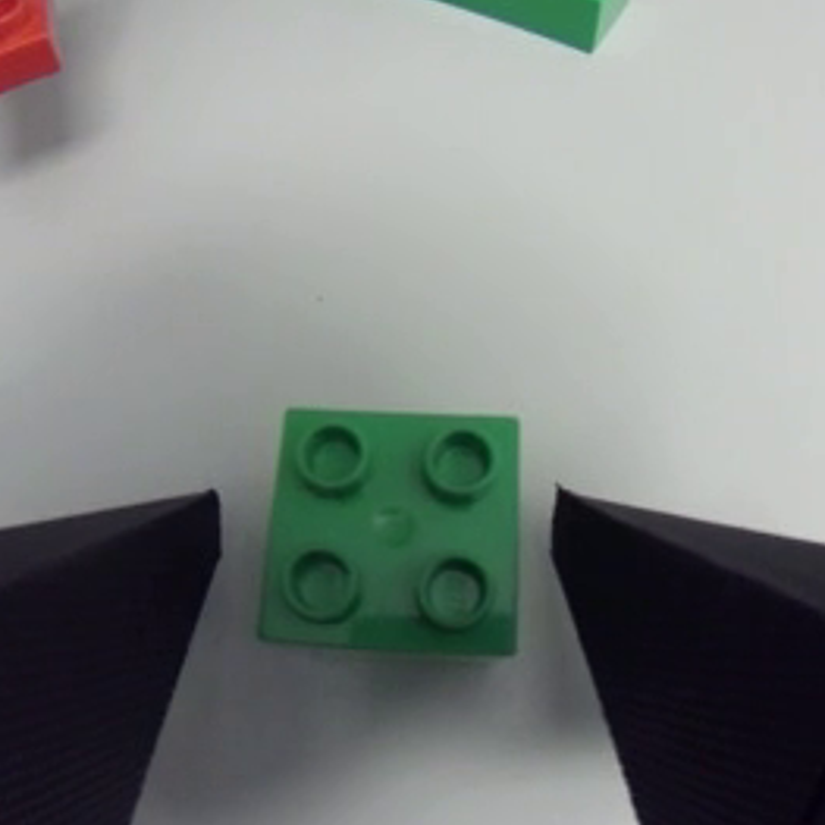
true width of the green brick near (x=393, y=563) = 3 centimeters
